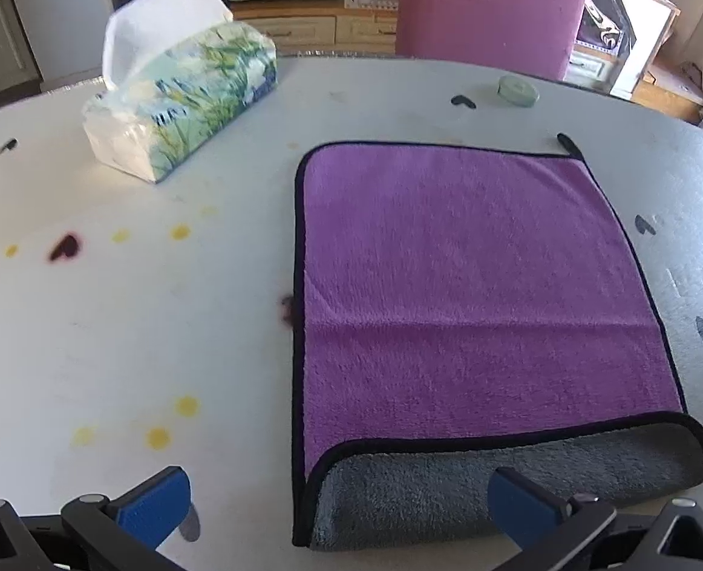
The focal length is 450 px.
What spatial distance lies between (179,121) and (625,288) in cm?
37.7

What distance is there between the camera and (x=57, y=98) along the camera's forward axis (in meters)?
0.435

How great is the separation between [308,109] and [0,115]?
1.345ft

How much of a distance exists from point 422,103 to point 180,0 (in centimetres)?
25.6

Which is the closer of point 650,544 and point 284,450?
point 650,544

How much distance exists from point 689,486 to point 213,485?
0.319 meters

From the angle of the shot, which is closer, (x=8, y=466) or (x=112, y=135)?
(x=8, y=466)

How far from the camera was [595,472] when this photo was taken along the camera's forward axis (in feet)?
0.742

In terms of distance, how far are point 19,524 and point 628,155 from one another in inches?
22.96

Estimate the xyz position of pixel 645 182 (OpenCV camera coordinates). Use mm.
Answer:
(324, -129, 418)

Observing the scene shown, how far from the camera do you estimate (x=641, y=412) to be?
264 millimetres

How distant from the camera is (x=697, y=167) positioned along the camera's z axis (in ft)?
1.531

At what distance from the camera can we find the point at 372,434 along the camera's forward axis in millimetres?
245

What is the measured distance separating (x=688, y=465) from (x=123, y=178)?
49.7cm

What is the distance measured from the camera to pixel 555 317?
0.984 ft

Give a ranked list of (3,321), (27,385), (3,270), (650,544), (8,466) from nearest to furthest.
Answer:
(650,544) < (8,466) < (27,385) < (3,321) < (3,270)

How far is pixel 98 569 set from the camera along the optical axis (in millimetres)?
64

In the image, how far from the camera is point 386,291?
299 millimetres

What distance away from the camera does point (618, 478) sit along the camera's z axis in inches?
8.79

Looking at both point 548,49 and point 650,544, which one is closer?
point 650,544

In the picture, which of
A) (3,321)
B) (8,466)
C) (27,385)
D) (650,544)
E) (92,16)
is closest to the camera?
(650,544)

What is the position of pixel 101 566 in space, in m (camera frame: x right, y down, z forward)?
(-0.048, 0.051, 0.063)

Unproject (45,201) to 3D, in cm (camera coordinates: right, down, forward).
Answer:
(-27.3, -8.9, 33.7)
